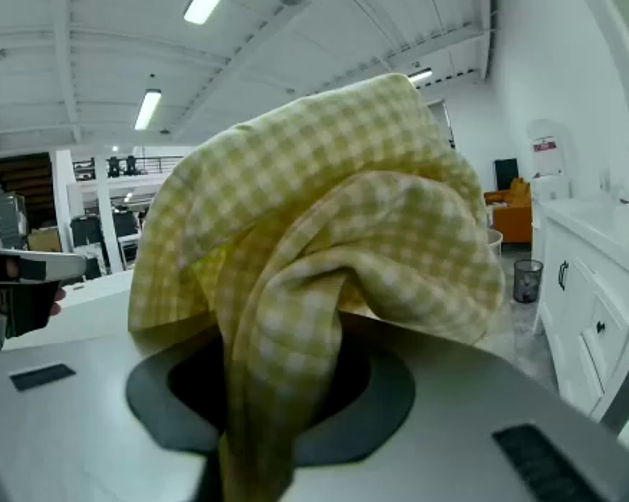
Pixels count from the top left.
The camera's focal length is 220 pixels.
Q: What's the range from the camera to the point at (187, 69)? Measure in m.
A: Somewhere near 1.80 meters.
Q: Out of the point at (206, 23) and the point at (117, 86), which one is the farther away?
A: Probably the point at (117, 86).
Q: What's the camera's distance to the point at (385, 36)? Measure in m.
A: 1.97 meters.
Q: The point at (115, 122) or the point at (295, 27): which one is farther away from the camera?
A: The point at (115, 122) sits farther back.
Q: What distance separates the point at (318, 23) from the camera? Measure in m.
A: Looks like 1.59 meters.
